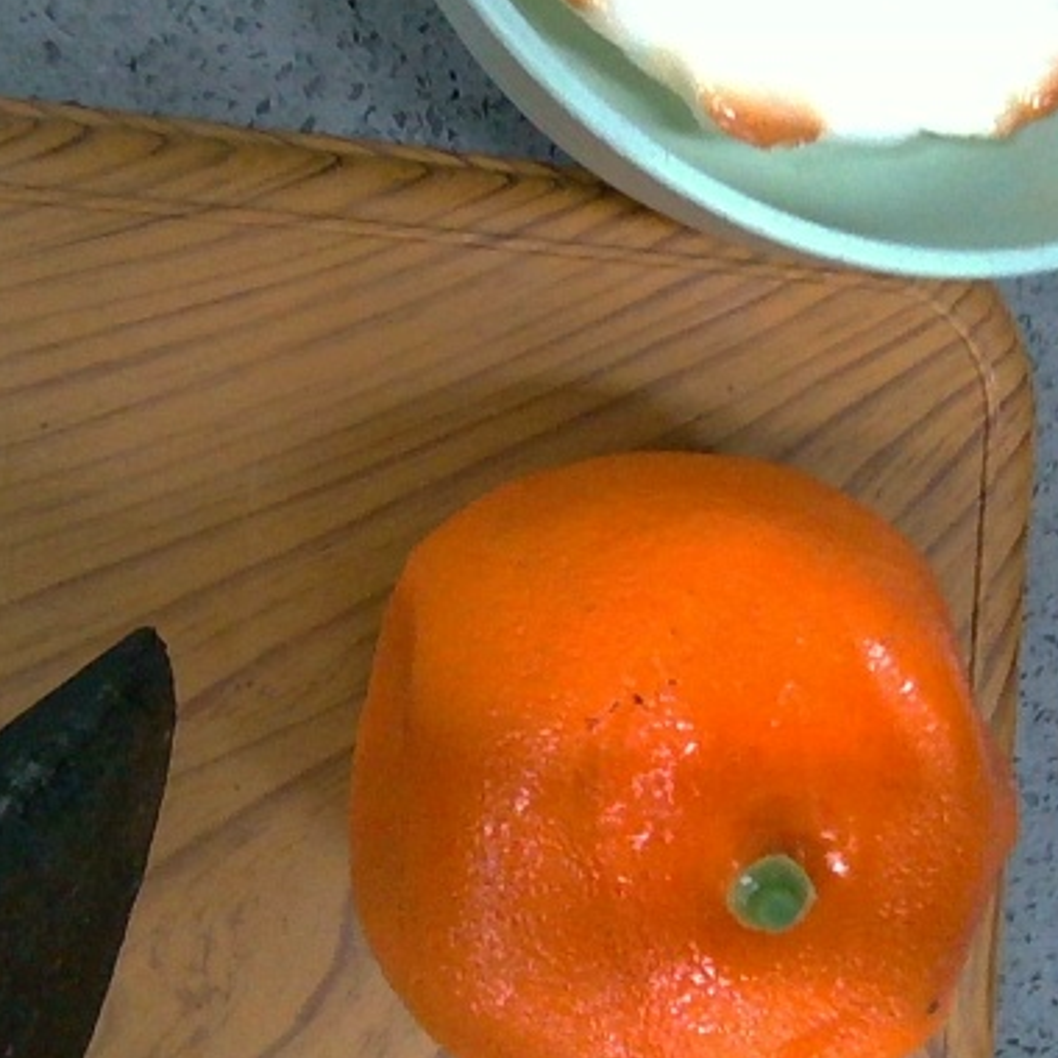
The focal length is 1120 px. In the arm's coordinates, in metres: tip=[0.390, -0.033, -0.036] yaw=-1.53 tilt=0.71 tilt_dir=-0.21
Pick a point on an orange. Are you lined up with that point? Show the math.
Orange: at (683, 792)
Where the gripper would land if lowered vertically: (636, 674)
Error right in the picture ≈ 0.003 m
Error up in the picture ≈ -0.010 m
Picture right, in the arm's axes = (cos(yaw), sin(yaw)) = (cos(-1.53), sin(-1.53)) = (0.041, -0.999)
Picture up, in the arm's axes = (-sin(yaw), cos(yaw)) = (0.999, 0.041)
Move = error right * picture right + error up * picture up = 0.003 * (0.041, -0.999) + (-0.010) * (0.999, 0.041) = (-0.010, -0.003) m
Target = tip + move = (0.390, -0.033) + (-0.010, -0.003) = (0.380, -0.036) m
Distance to move = sqrt((-0.010)^2 + (-0.003)^2) = 0.010 m
Lined up (within 0.02 m)? 0.010 < 0.02, so yes
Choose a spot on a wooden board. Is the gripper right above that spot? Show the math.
Wooden board: at (9, 385)
Where the gripper would land if lowered vertically: (636, 674)
Error right in the picture ≈ -0.066 m
Error up in the picture ≈ 0.033 m
Picture right, in the arm's axes = (cos(yaw), sin(yaw)) = (cos(-1.53), sin(-1.53)) = (0.041, -0.999)
Picture up, in the arm's axes = (-sin(yaw), cos(yaw)) = (0.999, 0.041)
Move = error right * picture right + error up * picture up = -0.066 * (0.041, -0.999) + 0.033 * (0.999, 0.041) = (0.030, 0.067) m
Target = tip + move = (0.390, -0.033) + (0.030, 0.067) = (0.420, 0.034) m
Distance to move = sqrt(0.030^2 + 0.067^2) = 0.073 m
Lined up (within 0.02 m)? 0.073 >= 0.02, so no
